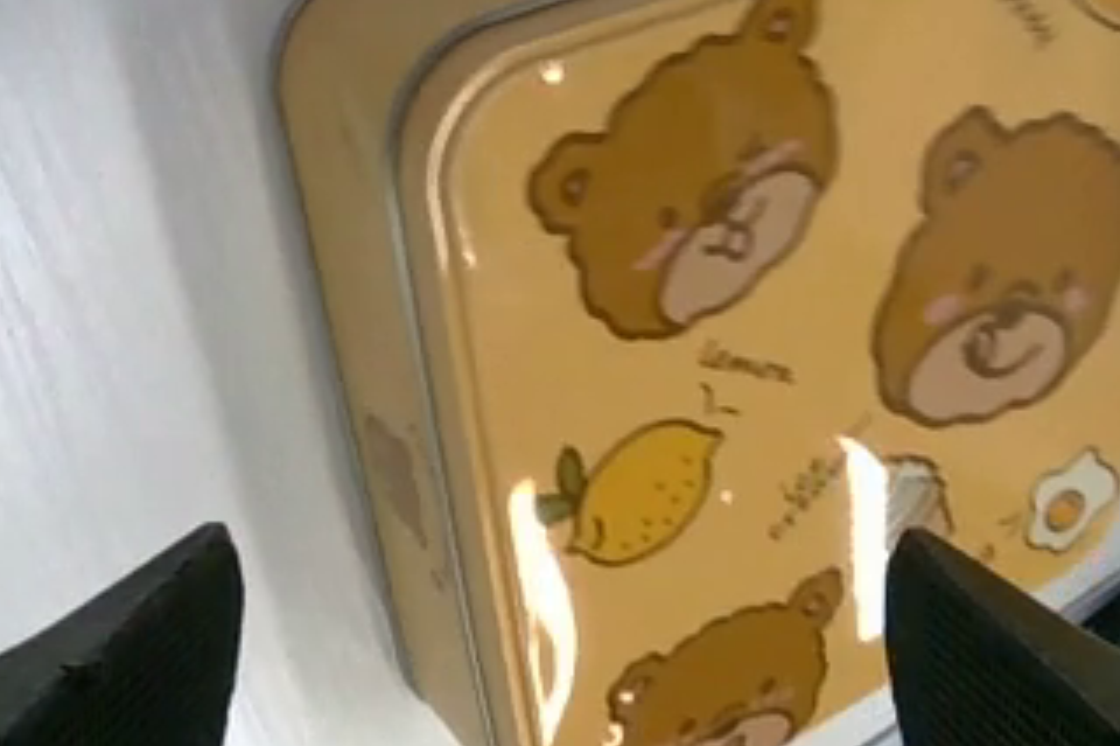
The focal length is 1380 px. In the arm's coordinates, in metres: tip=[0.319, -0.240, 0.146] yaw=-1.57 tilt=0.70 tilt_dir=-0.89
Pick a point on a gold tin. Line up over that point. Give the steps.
Gold tin: at (733, 190)
Spot straight below the gripper: (168, 225)
Gap right in the picture ≈ 0.076 m
Gap up in the picture ≈ 0.010 m
Picture right, in the arm's axes = (cos(yaw), sin(yaw)) = (cos(-1.57), sin(-1.57)) = (0.001, -1.000)
Picture up, in the arm's axes = (-sin(yaw), cos(yaw)) = (1.000, 0.001)
Move = gap right × picture right + gap up × picture up = 0.076 × (0.001, -1.000) + 0.010 × (1.000, 0.001) = (0.010, -0.076) m
New position = tip + move = (0.319, -0.240) + (0.010, -0.076) = (0.329, -0.316) m
Length of the move = √(0.010² + (-0.076)²) = 0.077 m
Lined up before moving (within 0.02 m)? 0.077 ≥ 0.02, so no
